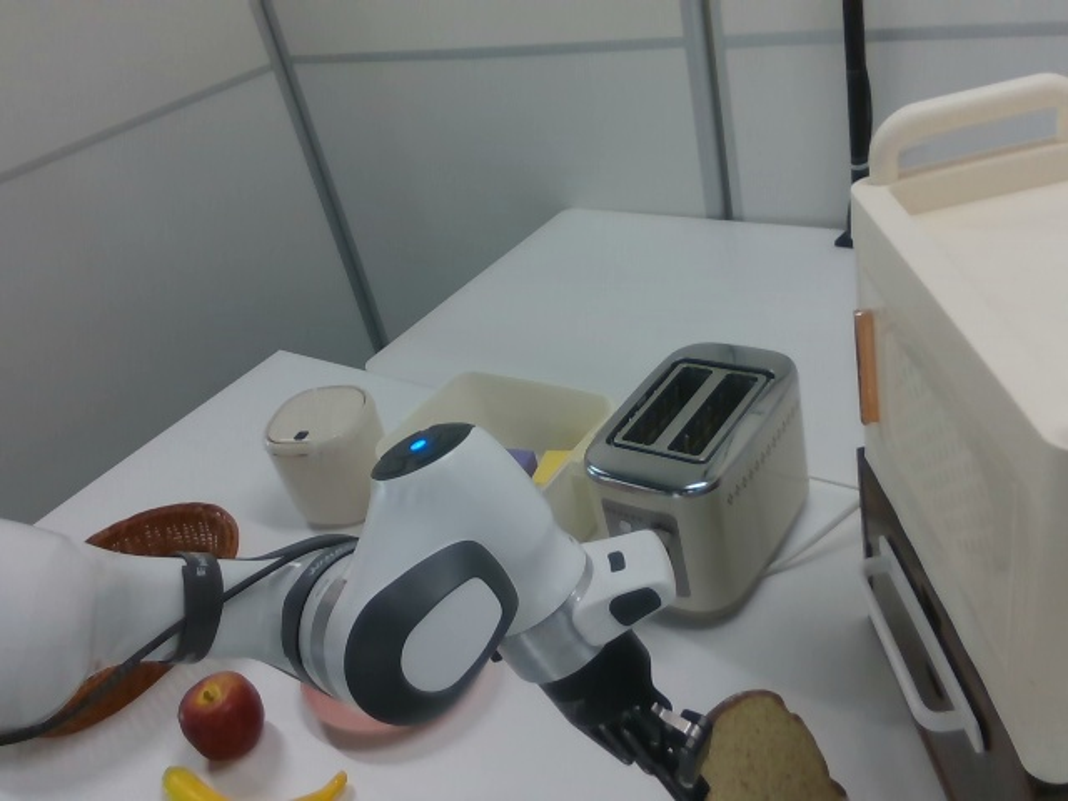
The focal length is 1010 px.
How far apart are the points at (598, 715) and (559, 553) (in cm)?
12.2
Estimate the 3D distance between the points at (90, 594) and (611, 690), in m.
0.339
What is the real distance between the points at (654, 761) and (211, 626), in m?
0.323
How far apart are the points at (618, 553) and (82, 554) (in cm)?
33.5
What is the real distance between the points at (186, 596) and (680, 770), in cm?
36.1
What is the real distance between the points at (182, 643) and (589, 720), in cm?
27.0
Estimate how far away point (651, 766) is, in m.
0.751
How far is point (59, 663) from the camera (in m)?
0.464
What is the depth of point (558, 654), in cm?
65.0
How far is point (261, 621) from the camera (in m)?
0.645
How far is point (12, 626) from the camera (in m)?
0.446
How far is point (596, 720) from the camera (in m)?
0.684
